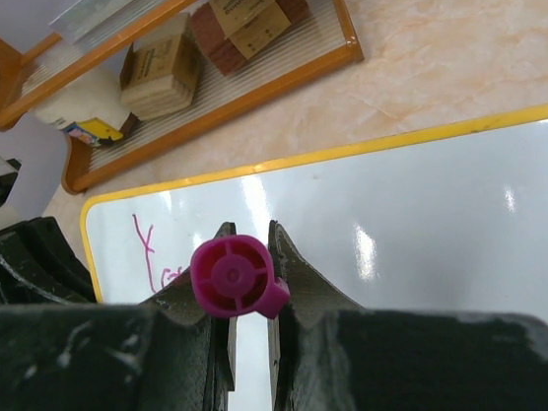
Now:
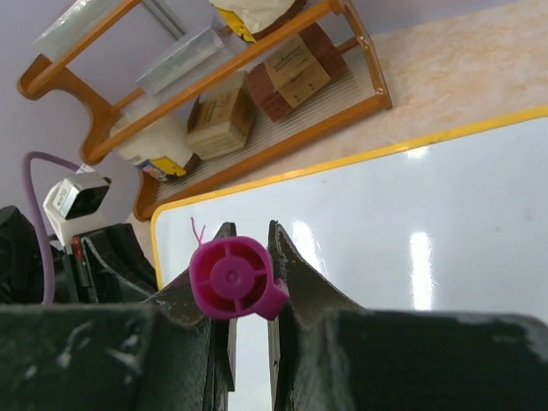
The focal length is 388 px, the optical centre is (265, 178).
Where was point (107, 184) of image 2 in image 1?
[14, 170]
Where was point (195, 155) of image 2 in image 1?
[133, 115]
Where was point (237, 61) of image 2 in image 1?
[178, 1]
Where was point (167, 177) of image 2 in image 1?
[100, 142]
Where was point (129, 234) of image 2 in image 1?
[52, 231]
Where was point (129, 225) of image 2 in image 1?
[52, 218]
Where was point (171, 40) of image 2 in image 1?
out of view
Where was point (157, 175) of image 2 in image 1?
[88, 140]
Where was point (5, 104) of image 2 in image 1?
out of view
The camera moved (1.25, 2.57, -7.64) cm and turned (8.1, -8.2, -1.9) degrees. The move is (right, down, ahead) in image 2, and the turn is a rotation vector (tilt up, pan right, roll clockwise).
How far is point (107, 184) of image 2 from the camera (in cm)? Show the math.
Match in image 1: (14, 170)
Lens distortion: small
Without the rotation = (14, 170) rotated by (-8.1, 8.2, 1.9) degrees = (85, 217)
Shift in y = 217 - 184 = 33 px
Pixels from centre = 217 - 178 = 39 px
Depth = (focal length * move down - pixels from centre * move ahead) / shift = (388 * 2.57 - 39 * (-7.64)) / 33 = (997.16 - (-297.96)) / 33 = 1295.12 / 33 = 39.2 cm
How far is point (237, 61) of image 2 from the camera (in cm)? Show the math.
Match in image 1: (178, 1)
Lens distortion: small
Without the rotation = (178, 1) rotated by (-8.1, 8.2, 1.9) degrees = (242, 65)
Shift in x = 242 - 237 = 5 px, too small to triangulate
Estimated depth ≈ 52.0 cm
